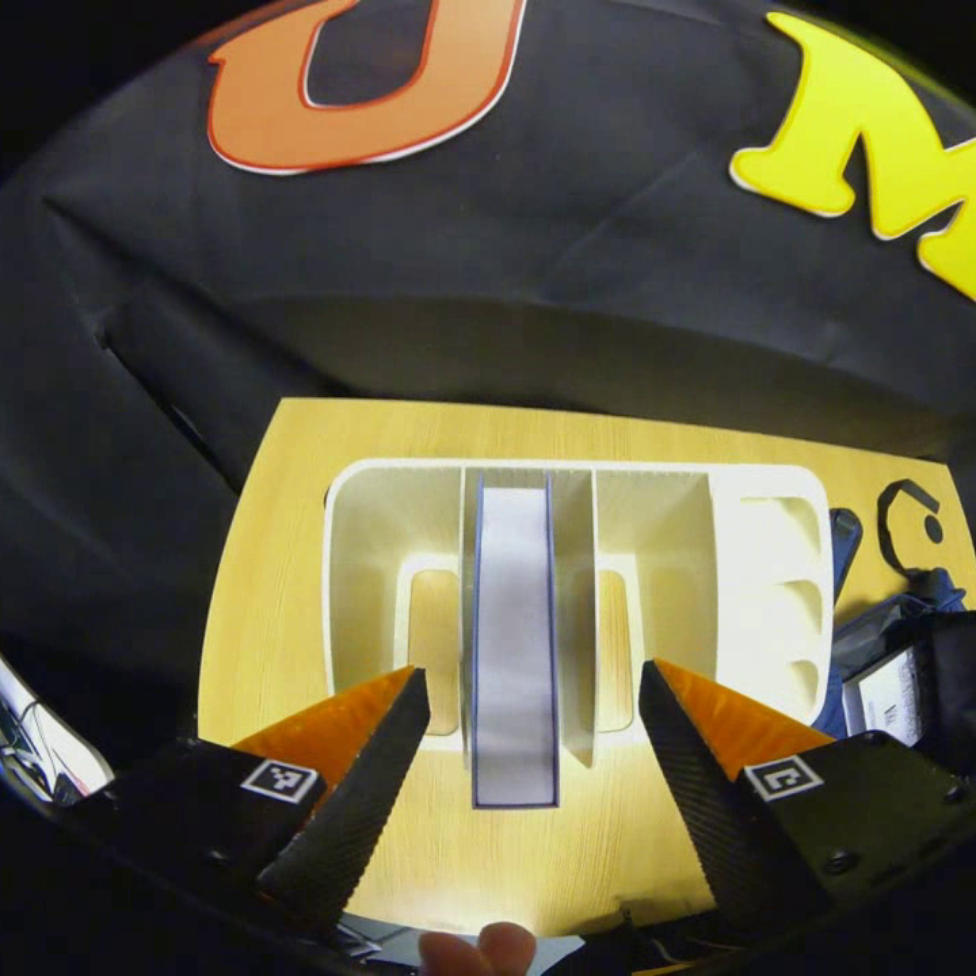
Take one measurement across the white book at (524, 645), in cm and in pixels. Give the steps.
True size ≈ 3.0 cm
Edge pixels: (473, 645), (552, 645)
Size in the image = 552 - 473 = 79 px
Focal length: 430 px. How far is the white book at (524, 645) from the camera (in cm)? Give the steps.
Depth = focal length * true size / size in the image = 430 * 3.0 / 79 = 16.3 cm
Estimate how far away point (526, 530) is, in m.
0.175
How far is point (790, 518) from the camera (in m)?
0.261
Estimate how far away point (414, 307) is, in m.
0.337
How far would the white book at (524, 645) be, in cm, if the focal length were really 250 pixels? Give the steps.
Depth = focal length * true size / size in the image = 250 * 3.0 / 79 = 9.5 cm
